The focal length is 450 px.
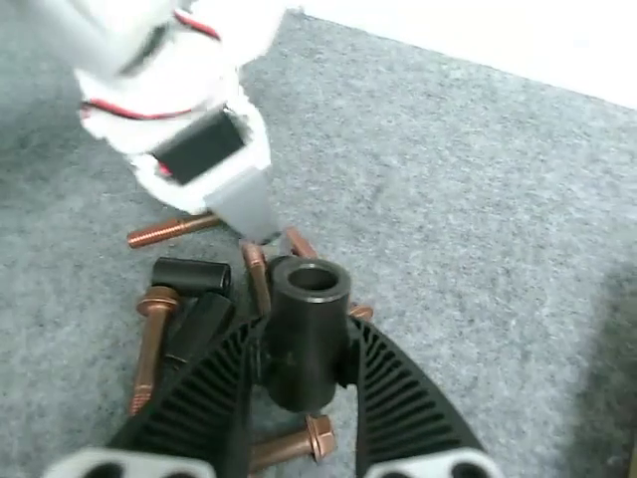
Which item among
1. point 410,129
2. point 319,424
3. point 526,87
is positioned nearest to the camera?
point 319,424

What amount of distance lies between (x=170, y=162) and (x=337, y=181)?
0.15 metres

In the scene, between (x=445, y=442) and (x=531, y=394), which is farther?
(x=531, y=394)

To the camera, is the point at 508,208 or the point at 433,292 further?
the point at 508,208

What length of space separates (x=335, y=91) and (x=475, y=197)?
0.451 feet

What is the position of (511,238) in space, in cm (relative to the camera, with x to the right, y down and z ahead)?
(10.4, -0.1, 25.8)

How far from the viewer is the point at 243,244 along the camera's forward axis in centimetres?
22.2

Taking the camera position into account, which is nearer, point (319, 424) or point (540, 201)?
point (319, 424)

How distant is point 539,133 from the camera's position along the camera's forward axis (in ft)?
1.06

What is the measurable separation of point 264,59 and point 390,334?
0.838 feet

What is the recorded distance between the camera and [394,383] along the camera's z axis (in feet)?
0.33

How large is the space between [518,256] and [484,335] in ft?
0.19

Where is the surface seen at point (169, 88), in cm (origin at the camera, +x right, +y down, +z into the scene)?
(-4.5, -4.2, 12.5)

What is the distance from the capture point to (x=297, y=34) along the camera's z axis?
1.282 feet

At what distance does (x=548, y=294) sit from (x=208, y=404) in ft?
0.66

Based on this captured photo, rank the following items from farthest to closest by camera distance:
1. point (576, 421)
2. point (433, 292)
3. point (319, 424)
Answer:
point (433, 292) > point (576, 421) > point (319, 424)

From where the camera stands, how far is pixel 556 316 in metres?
0.23

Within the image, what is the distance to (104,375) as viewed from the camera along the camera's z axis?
0.628 feet

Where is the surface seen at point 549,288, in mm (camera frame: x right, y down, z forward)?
(116, 25, 237)

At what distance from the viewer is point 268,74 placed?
349mm

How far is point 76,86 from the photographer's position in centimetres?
32.2

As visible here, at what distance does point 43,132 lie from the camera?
0.942 ft

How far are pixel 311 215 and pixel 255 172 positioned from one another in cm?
9.9
